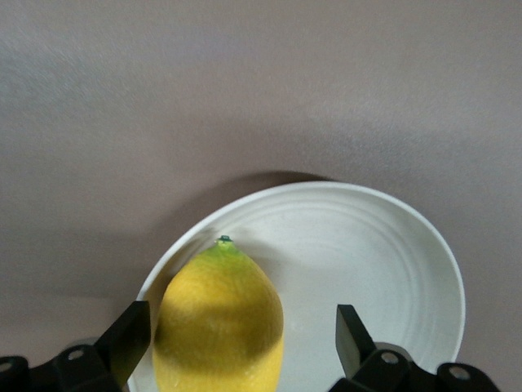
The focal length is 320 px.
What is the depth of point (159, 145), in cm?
16.4
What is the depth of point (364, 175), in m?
0.187
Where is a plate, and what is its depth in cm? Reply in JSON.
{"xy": [332, 244], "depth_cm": 18.7}
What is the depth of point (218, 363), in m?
0.125
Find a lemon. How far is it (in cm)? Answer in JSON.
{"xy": [218, 339], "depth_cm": 12.7}
